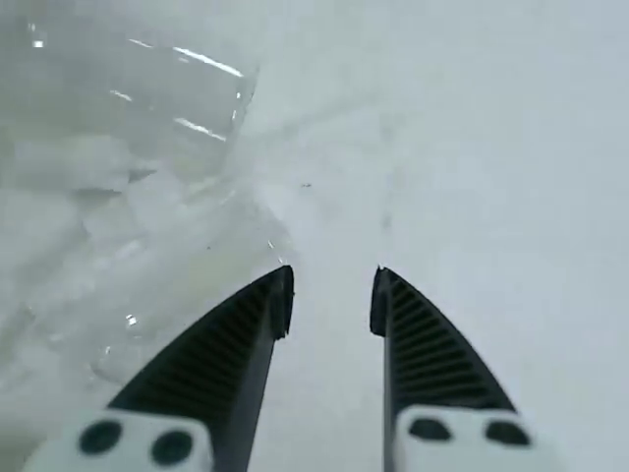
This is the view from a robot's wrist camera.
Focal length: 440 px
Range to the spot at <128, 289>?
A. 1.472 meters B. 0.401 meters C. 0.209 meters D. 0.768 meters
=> C.
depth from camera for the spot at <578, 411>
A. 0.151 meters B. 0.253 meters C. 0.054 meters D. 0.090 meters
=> B.
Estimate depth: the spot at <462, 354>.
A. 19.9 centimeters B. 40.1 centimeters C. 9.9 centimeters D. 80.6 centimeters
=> C.
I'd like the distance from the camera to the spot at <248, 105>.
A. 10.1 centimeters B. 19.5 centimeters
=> B.
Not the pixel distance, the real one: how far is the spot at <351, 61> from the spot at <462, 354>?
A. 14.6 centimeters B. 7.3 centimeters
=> A.
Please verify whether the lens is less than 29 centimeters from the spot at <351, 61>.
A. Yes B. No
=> A.
